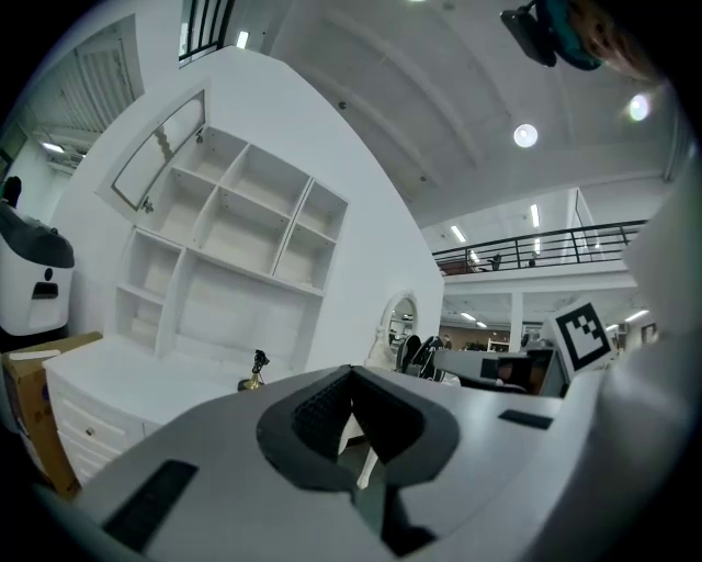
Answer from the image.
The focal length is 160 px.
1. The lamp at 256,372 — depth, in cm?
approximately 61.0 centimetres
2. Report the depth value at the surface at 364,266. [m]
approximately 1.385 metres
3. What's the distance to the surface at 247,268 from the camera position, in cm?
approximately 68.6 centimetres
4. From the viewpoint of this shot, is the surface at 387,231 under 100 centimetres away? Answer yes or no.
no
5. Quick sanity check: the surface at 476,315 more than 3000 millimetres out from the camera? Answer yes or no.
yes
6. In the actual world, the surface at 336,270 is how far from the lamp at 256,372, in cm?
approximately 82.6 centimetres
